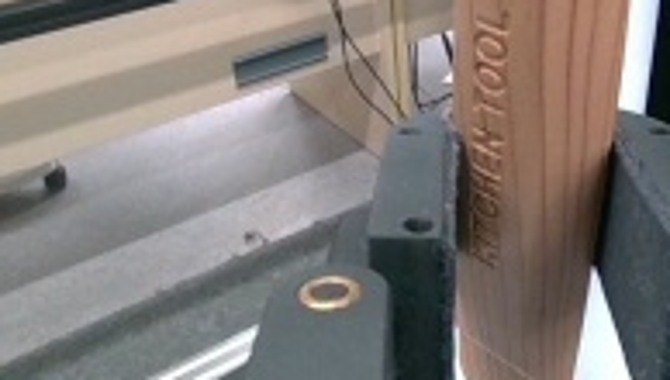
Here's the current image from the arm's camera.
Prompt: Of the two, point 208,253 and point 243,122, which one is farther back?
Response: Point 243,122.

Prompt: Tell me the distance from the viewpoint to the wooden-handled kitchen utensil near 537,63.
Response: 8 cm.

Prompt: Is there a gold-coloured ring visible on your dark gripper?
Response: Yes, there is a gold-coloured ring on it.

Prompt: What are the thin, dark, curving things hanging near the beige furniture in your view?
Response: Cables

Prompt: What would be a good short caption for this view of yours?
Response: Gripper holding an engraved wooden handle

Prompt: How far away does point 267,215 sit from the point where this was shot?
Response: 193 cm.

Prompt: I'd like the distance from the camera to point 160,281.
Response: 177 cm.

